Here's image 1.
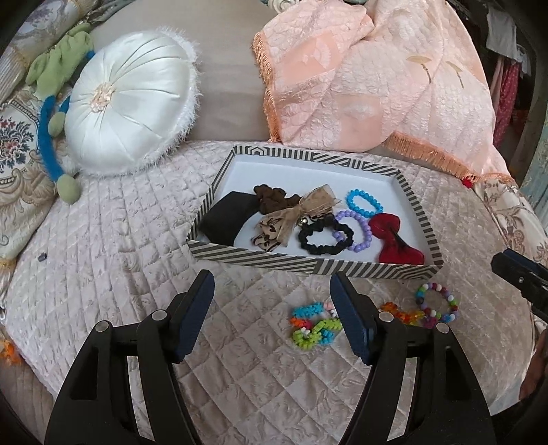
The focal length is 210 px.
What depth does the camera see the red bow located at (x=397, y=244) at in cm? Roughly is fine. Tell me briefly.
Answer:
That's 25 cm.
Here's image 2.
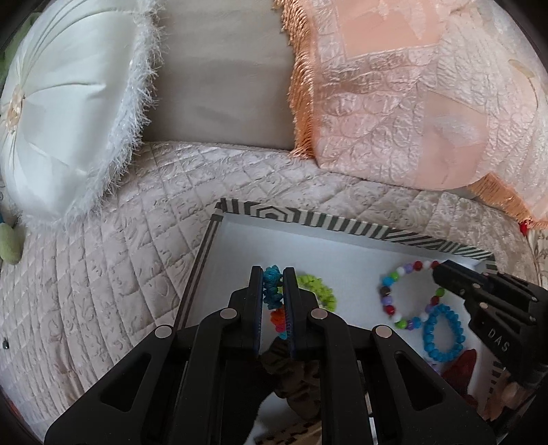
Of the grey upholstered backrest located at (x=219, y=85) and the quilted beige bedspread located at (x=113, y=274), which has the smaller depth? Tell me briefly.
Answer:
The quilted beige bedspread is nearer the lens.
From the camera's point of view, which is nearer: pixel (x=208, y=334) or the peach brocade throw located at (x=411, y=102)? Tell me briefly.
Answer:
Pixel (x=208, y=334) is nearer.
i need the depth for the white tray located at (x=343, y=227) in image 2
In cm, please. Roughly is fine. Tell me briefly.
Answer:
Close to 17 cm.
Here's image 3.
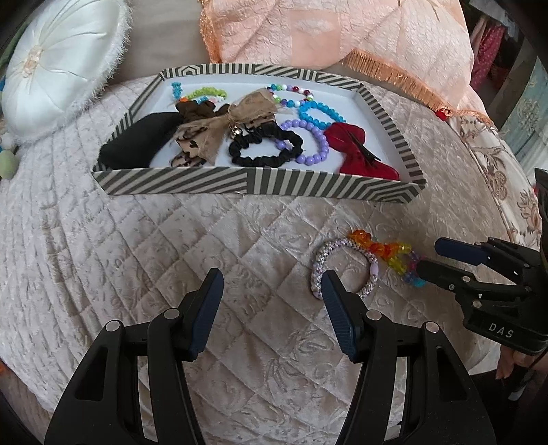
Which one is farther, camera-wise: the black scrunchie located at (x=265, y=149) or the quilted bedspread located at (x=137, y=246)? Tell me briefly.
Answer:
The black scrunchie lies farther out.
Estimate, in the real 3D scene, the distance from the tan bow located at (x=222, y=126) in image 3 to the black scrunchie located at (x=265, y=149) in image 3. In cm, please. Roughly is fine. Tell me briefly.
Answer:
Somewhere around 5 cm.
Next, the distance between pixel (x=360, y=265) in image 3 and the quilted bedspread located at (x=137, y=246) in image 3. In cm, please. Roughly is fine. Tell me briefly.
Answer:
About 19 cm, straight-line.
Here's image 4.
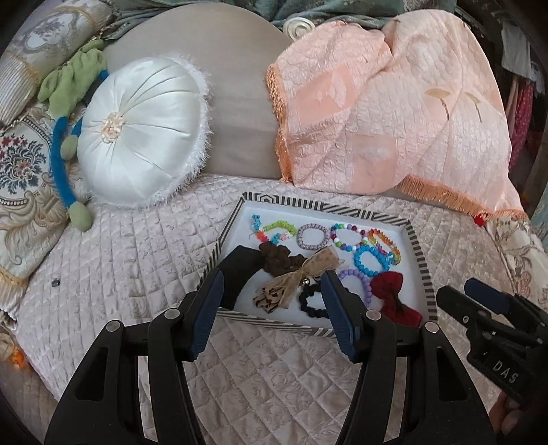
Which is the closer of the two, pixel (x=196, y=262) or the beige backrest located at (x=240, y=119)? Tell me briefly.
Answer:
Pixel (x=196, y=262) is closest.
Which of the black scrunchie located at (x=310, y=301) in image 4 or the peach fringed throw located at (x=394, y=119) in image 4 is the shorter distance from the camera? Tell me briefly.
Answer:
the black scrunchie
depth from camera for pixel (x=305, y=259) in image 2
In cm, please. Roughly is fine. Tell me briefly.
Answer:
The depth is 18 cm.
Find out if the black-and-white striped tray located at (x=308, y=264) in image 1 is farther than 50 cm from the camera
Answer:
no
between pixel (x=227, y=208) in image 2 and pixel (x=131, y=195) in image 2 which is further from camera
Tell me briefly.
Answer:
I'd go with pixel (x=131, y=195) in image 2.
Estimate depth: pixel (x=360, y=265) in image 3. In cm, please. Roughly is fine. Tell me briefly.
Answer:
Roughly 16 cm.
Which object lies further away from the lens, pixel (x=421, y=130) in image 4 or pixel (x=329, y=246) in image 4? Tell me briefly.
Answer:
Pixel (x=421, y=130) in image 4 lies farther out.
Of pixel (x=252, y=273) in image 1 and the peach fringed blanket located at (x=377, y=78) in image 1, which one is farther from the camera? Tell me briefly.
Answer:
The peach fringed blanket located at (x=377, y=78) in image 1, I'd say.
